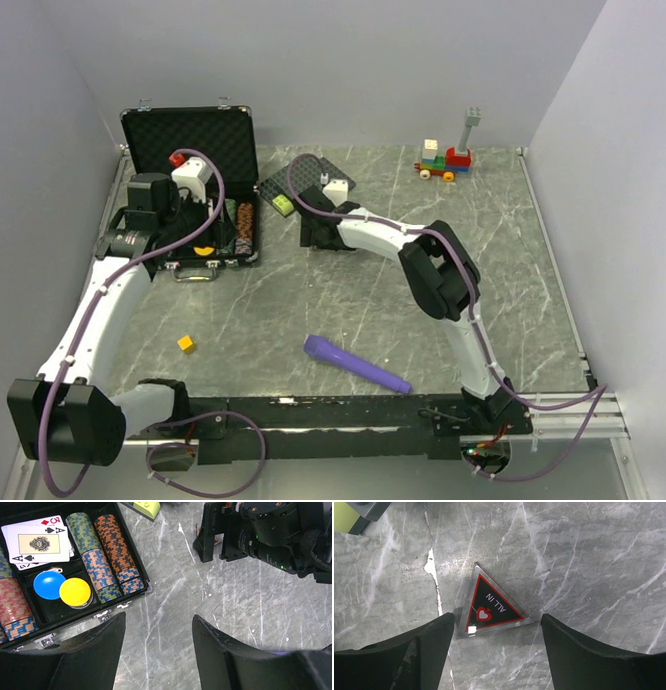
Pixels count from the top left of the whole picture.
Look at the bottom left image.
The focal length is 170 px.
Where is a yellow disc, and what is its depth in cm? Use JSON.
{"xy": [75, 591], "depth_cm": 29.2}
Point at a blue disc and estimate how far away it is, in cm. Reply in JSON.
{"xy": [49, 585], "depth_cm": 28.5}
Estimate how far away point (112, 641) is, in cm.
11.1
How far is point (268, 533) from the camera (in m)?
0.187
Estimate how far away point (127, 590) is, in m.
0.298
